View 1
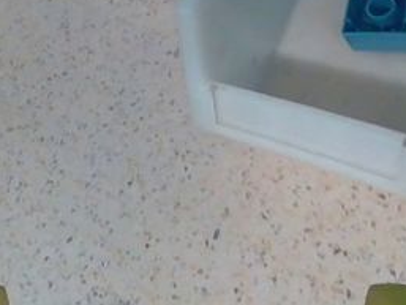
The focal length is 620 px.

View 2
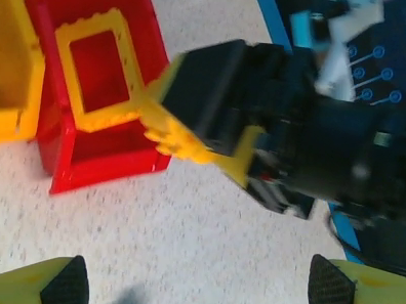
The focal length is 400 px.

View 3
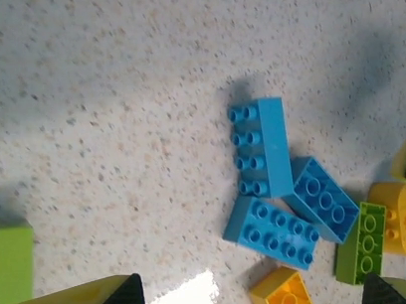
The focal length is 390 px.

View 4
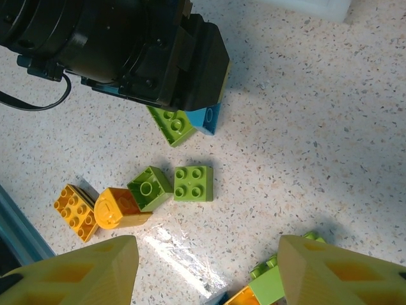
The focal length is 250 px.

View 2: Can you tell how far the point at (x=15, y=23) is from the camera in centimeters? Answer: The camera is 28 centimeters from the point at (x=15, y=23).
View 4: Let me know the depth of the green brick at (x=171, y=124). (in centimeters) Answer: It's roughly 25 centimeters from the lens.
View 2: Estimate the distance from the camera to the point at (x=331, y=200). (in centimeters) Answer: It's 21 centimeters away.
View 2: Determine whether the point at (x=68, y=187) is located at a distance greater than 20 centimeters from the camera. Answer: yes
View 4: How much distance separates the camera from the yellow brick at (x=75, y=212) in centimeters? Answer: 27 centimeters.
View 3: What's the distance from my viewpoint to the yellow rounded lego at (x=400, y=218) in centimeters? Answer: That's 30 centimeters.
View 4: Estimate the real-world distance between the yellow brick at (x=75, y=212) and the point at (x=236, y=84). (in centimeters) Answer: I'd say 22 centimeters.
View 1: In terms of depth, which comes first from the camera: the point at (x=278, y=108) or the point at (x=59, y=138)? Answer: The point at (x=278, y=108) is closer to the camera.
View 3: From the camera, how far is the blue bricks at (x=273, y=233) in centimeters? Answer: Roughly 25 centimeters.
